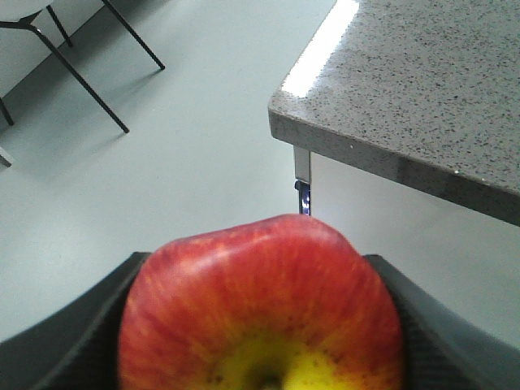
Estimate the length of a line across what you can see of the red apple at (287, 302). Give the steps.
True size ≈ 5.9 cm
Opposite edges: (126, 302), (392, 302)
Size in pixels = 392 − 126 = 266 px
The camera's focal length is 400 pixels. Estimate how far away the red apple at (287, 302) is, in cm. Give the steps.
Depth = focal length × true size ÷ size in pixels = 400 × 5.9 ÷ 266 = 8.9 cm
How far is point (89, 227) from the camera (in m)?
1.327
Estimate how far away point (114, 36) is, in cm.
184.5
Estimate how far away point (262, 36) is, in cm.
174.2
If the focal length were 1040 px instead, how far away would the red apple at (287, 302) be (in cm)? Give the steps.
Depth = focal length × true size ÷ size in pixels = 1040 × 5.9 ÷ 266 = 23.1 cm
